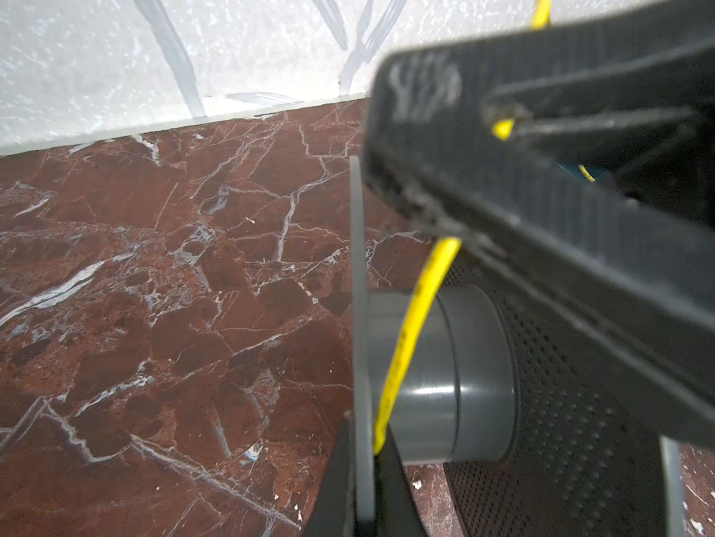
What is the distance between point x=221, y=463 and point x=164, y=415, measured point to point (centimetres)?
5.8 cm
I'd like to know which is nearer the camera: point x=293, y=136 or point x=406, y=461.
point x=406, y=461
I want to know how far point x=197, y=171 is from the camera. (in centimetres)
35.0 cm
Please report the distance between the lens and point x=221, y=463. (in centimetres)
22.5 cm
Point x=387, y=494 further away than point x=288, y=310?
no
What's the depth of point x=164, y=415 in this frame (centimetres)?
23.8 cm
